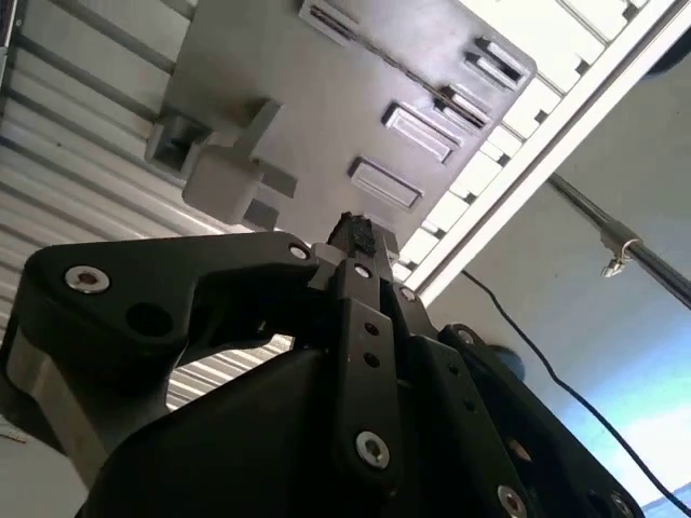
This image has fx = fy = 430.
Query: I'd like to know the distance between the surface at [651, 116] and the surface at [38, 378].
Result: 138.4 cm
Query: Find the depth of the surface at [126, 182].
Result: 34.2 cm
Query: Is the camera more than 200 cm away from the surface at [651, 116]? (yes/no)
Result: no
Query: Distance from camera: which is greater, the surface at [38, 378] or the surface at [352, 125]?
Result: the surface at [352, 125]
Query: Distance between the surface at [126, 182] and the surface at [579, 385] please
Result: 176.5 cm
